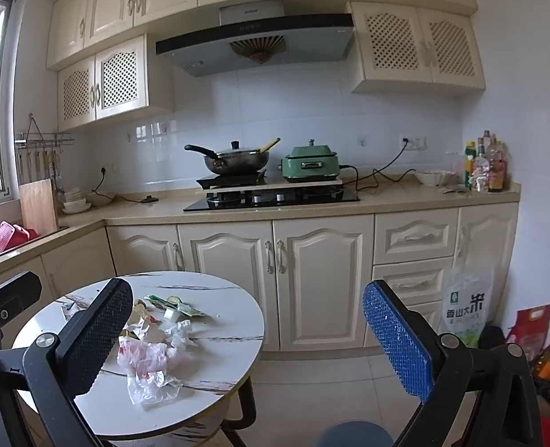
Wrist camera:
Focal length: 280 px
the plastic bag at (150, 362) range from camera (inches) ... 14
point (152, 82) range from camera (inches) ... 50
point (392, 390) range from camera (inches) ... 40
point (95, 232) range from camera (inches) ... 43
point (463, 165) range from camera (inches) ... 49
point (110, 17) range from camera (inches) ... 40
